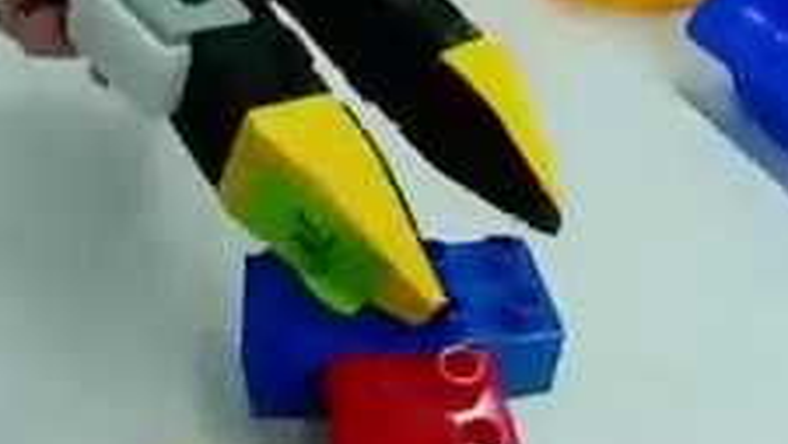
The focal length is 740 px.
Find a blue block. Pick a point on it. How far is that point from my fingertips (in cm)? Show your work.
Where the fingertips would meet: pixel (495, 435), depth ≈ 12.8 cm
Blue block: pixel (499, 302), depth ≈ 14.7 cm
Ahead = object depth − fingertip depth = 14.7 − 12.8 = 1.9 cm
Right of the fingertips ≈ 0.2 cm
Down from the fingertips ≈ -2.1 cm
Total distance = √(ahead² + right² + down²) = √(1.9² + 0.2² + (-2.1)²) = 2.8 cm
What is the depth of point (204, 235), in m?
0.221
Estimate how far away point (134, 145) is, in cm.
26.2
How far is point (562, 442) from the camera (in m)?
0.163
